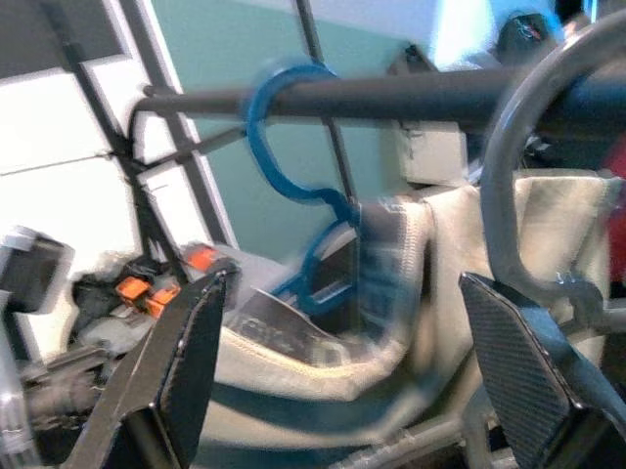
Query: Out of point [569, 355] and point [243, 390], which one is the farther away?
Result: point [243, 390]
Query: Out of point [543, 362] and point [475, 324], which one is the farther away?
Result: point [475, 324]
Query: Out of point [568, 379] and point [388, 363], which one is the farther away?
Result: point [388, 363]
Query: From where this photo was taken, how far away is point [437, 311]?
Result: ~140 mm
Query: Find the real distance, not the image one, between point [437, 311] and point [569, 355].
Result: ~66 mm
